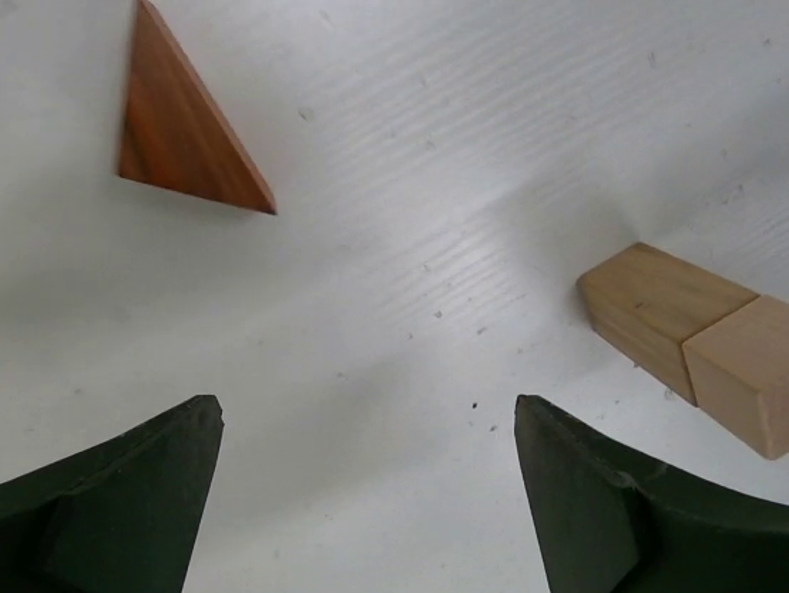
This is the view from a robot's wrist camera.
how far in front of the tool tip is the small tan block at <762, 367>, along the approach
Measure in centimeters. 0.6 centimeters.
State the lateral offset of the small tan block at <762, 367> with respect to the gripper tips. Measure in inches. Right by 4.2 inches.
